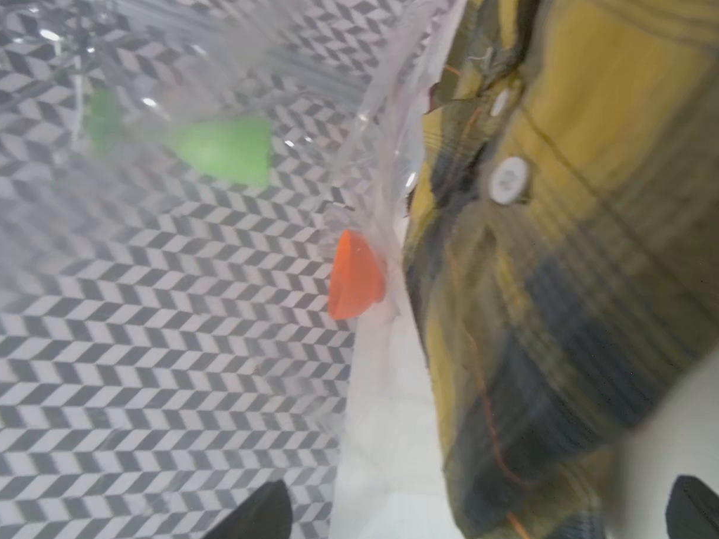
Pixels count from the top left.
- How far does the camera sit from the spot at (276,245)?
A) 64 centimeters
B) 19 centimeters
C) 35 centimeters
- A) 64 centimeters
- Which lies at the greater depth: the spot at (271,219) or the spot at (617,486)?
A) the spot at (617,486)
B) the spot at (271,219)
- B) the spot at (271,219)
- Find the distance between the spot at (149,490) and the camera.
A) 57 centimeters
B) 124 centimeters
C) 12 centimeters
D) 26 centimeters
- A) 57 centimeters
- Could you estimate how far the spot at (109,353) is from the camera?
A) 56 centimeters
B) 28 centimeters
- A) 56 centimeters
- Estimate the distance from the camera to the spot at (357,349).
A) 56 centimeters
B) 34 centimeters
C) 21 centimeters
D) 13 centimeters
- A) 56 centimeters
